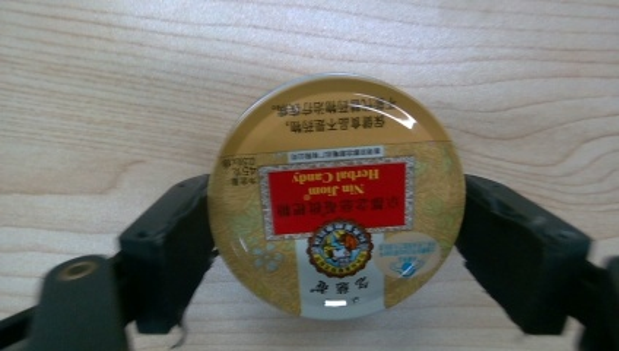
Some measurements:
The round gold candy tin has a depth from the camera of 2.9 inches.
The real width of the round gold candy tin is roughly 2.4 inches.
